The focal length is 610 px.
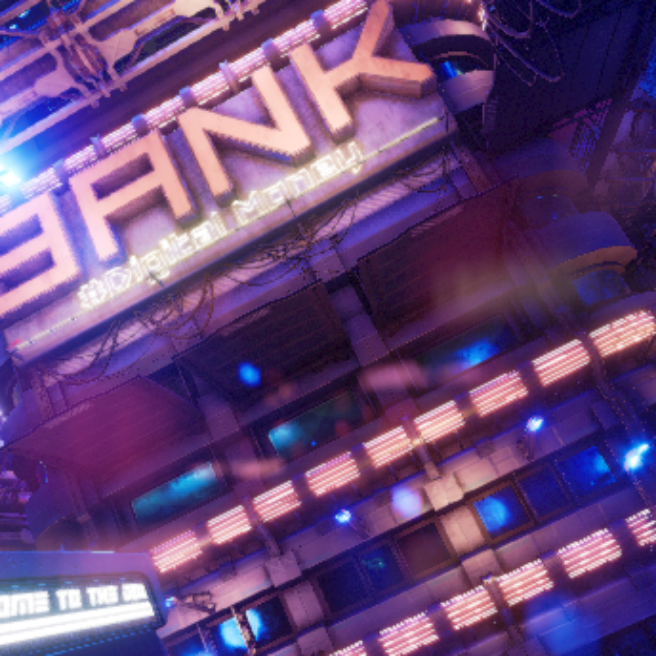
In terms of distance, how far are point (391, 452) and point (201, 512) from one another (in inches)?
238

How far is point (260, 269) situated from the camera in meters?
19.8

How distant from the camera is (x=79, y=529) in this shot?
18.5m

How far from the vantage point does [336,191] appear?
19381 mm

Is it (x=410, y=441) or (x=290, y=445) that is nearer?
(x=410, y=441)

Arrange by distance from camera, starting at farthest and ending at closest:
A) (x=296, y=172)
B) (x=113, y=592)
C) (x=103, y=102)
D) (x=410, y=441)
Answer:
(x=103, y=102) > (x=296, y=172) > (x=410, y=441) > (x=113, y=592)

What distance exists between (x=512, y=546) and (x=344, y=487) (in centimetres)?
478

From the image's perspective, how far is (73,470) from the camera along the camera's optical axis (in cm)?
1712

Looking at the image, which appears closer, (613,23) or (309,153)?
(613,23)

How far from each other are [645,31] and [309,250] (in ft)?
33.9

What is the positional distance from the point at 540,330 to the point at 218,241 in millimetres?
9867

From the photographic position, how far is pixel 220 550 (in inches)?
655

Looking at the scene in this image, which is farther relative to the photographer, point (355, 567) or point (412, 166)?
point (412, 166)

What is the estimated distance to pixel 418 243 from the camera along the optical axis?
15.4 meters

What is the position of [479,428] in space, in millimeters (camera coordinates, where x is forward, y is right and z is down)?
(16779, 4200, 2863)

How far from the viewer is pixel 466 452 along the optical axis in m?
16.8

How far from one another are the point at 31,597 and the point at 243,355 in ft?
38.6

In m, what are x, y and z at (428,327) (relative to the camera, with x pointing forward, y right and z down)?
(18.34, 2.94, 0.10)

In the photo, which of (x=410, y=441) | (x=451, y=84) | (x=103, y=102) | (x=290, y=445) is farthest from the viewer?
(x=103, y=102)

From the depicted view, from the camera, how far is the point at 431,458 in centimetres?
1656

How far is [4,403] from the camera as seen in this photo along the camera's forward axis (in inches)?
895

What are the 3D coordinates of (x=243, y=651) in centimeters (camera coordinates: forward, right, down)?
(1655, -250, 950)

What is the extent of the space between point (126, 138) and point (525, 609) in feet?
63.8
